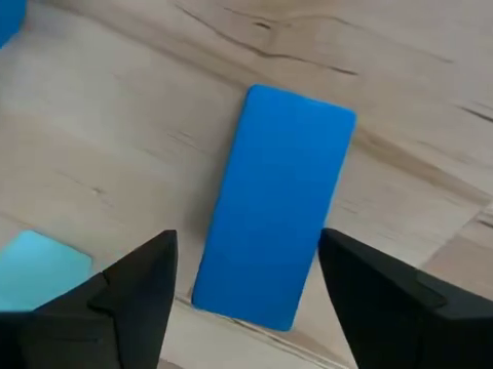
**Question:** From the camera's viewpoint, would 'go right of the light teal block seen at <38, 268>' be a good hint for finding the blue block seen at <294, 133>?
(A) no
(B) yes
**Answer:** (B)

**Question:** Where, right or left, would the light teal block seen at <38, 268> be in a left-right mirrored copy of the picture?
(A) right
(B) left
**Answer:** (A)

